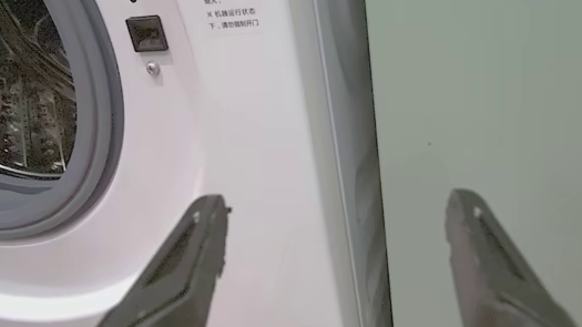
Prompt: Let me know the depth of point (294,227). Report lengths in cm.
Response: 37.7 cm

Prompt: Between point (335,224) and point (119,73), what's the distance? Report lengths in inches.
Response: 6.9 in

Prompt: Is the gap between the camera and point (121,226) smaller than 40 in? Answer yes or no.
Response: yes

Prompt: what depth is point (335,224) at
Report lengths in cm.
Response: 37.5 cm

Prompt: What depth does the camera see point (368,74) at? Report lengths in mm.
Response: 324 mm

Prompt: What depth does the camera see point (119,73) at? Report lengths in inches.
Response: 14.3 in

